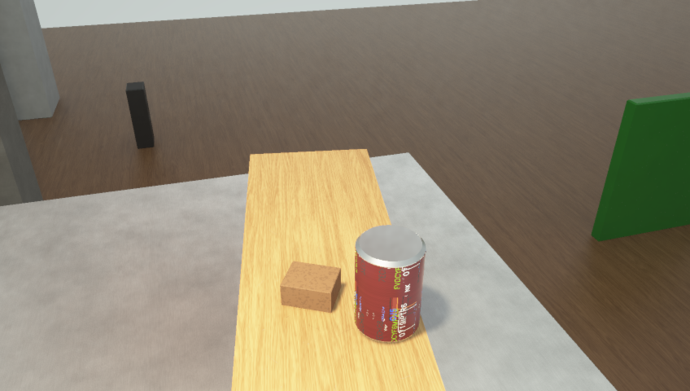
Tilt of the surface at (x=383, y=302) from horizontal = 90 degrees
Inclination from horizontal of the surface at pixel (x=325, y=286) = 0 degrees
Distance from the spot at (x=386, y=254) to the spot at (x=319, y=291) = 114 mm
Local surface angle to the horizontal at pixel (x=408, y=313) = 90 degrees
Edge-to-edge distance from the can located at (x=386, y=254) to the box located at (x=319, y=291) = 28 mm
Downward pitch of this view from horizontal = 30 degrees
